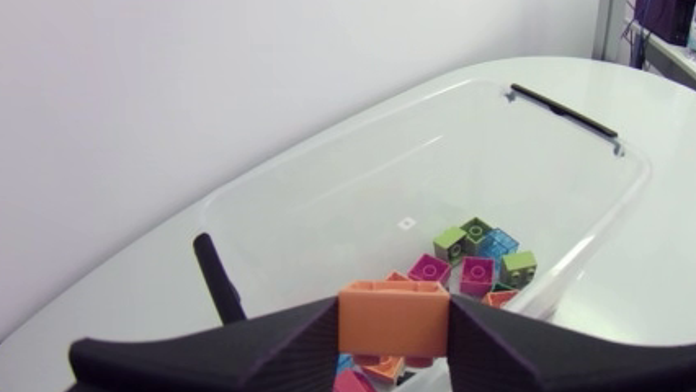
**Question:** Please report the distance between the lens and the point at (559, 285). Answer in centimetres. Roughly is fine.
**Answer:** Maybe 16 centimetres.

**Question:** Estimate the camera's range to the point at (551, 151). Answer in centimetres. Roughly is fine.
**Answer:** The depth is 28 centimetres.

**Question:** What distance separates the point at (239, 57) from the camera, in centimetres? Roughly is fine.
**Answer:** About 50 centimetres from the camera.

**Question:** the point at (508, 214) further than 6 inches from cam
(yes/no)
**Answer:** yes

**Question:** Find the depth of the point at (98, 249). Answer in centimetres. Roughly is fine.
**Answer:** 48 centimetres or so.

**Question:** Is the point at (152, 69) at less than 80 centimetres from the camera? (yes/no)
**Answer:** yes

